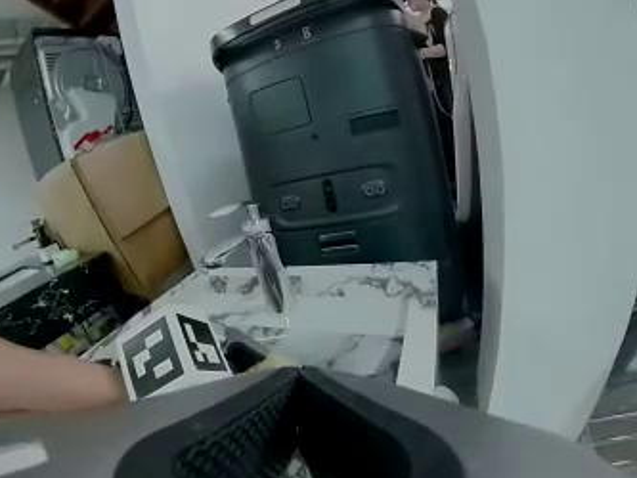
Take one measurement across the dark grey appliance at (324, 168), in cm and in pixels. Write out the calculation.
Real span: about 51.5 cm
Endpoints: (253, 190), (437, 135)
Span in pixels = sqrt((437 - 253)^2 + (190 - 135)^2) = 192 px
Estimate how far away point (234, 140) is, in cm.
103.6
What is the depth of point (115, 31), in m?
1.761
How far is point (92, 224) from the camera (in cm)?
73.4
